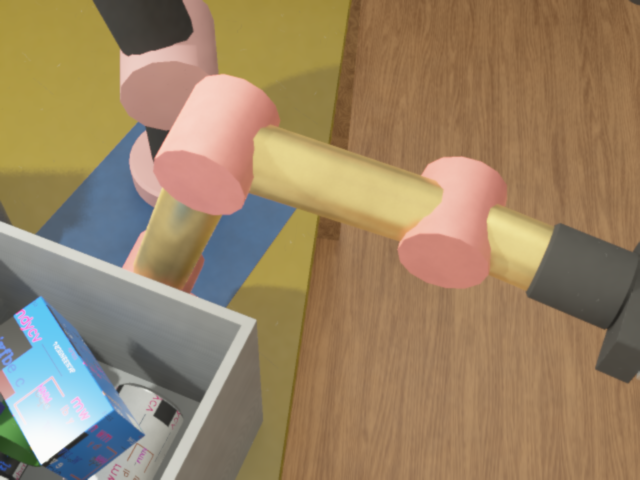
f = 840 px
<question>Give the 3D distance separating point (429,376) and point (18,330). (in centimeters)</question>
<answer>129.6cm</answer>
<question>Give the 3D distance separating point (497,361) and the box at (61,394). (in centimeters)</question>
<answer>138.7cm</answer>
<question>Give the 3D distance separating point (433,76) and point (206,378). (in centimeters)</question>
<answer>176.6cm</answer>
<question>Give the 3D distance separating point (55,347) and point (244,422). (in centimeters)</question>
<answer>18.9cm</answer>
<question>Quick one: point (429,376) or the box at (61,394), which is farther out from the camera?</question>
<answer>Point (429,376)</answer>
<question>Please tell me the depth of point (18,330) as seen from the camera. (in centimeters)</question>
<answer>71.8cm</answer>
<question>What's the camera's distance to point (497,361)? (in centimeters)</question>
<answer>191.4cm</answer>
